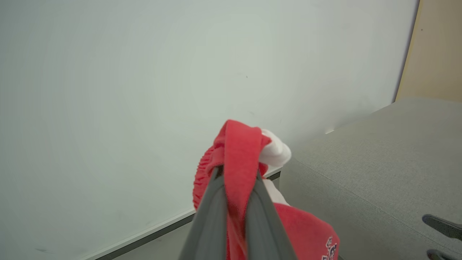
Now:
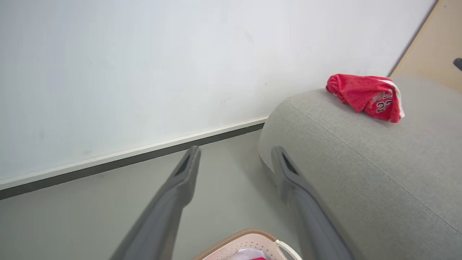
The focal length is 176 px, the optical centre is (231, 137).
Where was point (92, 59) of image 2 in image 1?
[160, 154]
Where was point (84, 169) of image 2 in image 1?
[151, 232]
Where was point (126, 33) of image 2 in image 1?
[179, 134]
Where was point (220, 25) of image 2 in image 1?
[239, 112]
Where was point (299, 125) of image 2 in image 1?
[313, 178]
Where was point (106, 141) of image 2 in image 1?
[167, 208]
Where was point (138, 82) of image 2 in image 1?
[188, 162]
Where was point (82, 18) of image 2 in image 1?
[154, 132]
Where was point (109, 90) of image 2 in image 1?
[170, 171]
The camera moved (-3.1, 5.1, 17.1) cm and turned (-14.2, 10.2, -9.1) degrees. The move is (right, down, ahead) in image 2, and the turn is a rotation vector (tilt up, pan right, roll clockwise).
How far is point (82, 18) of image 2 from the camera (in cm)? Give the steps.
Same point in image 1: (154, 132)
Lens distortion: too large to triangulate
Depth ≈ 36.8 cm
